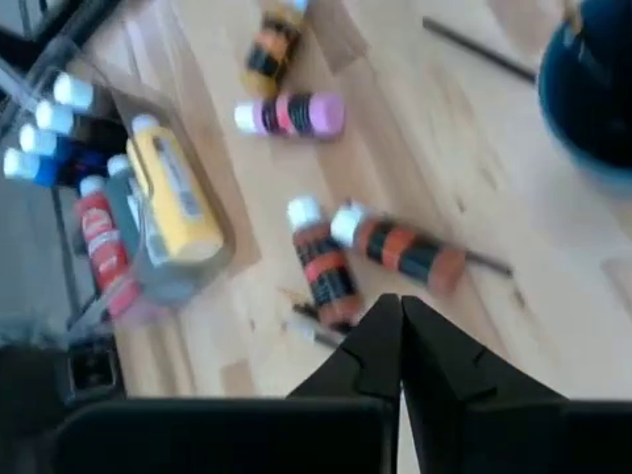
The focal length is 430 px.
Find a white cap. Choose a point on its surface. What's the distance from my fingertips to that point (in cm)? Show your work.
Where the fingertips would meet: at (401, 312), depth: about 10.9 cm
White cap: at (302, 210), depth: about 34.1 cm
Ahead = object depth - fingertip depth = 34.1 - 10.9 = 23.2 cm
Right of the fingertips: about -5.6 cm
Down from the fingertips: about -4.2 cm
Straight-line distance = sqrt(ahead^2 + right^2 + down^2) = sqrt(23.2^2 + (-5.6)^2 + (-4.2)^2) = 24.2 cm
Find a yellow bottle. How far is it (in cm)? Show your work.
Position in the image: (188, 225)
Opposite edges: (149, 197), (194, 178)
Span in the image = sqrt((194 - 149)^2 + (197 - 178)^2) = 49 px
Actual span: about 4.3 cm
Distance from the camera = focal length * actual span / span in the image = 430 * 4.3 / 49 = 37.7 cm
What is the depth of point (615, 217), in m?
0.261
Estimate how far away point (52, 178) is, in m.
0.452
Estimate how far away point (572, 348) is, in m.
0.266
